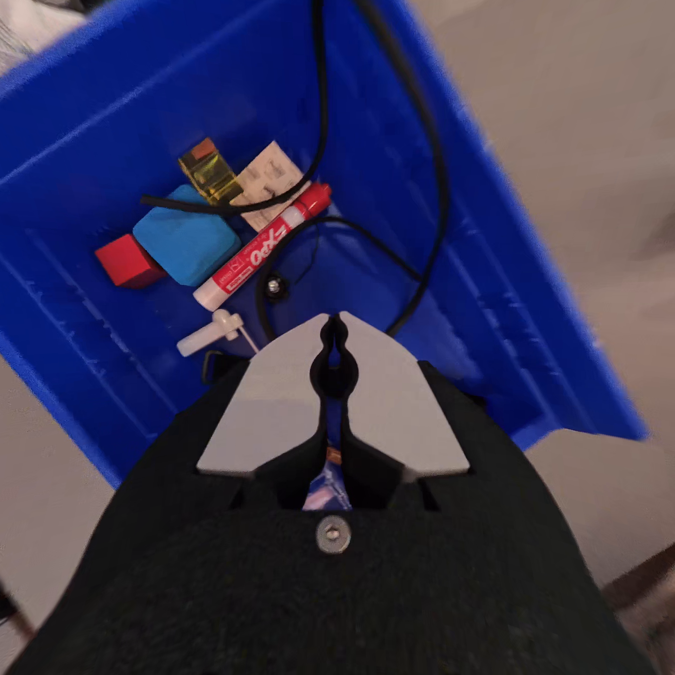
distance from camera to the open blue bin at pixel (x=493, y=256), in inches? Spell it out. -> Six inches
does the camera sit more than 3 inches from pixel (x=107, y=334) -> Yes
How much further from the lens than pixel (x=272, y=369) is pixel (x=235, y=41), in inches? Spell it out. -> Two inches
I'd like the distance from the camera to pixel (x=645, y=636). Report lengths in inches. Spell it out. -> Thirteen inches
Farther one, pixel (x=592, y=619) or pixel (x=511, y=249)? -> Pixel (x=511, y=249)
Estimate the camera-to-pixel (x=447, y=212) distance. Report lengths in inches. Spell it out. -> Six inches
